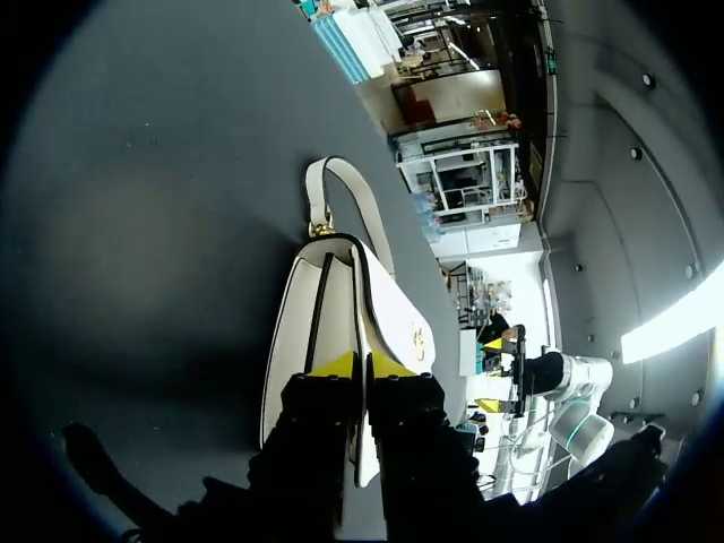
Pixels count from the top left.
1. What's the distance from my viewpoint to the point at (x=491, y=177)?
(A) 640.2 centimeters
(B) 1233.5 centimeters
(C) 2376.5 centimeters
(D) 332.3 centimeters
(D) 332.3 centimeters
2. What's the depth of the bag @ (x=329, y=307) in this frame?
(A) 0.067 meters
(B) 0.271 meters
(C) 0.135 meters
(C) 0.135 meters
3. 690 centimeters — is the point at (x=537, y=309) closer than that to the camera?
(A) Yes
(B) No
(A) Yes
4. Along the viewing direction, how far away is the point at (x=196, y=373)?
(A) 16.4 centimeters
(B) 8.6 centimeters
(B) 8.6 centimeters
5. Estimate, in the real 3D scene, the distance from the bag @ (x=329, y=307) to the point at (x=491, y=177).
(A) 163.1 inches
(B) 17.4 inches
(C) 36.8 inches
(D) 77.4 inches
(A) 163.1 inches
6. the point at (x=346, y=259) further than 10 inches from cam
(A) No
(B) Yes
(A) No
